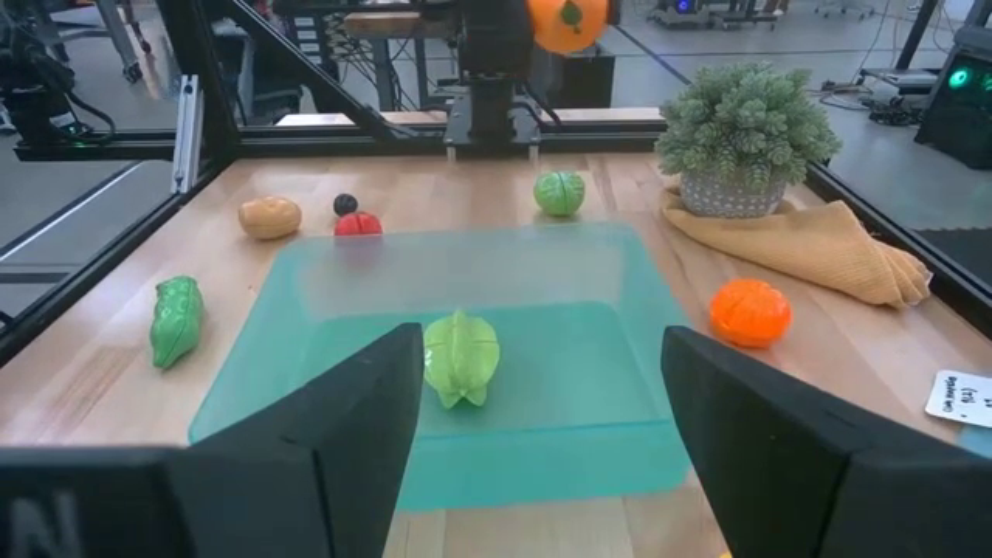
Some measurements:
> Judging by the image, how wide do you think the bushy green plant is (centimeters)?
10.5 cm
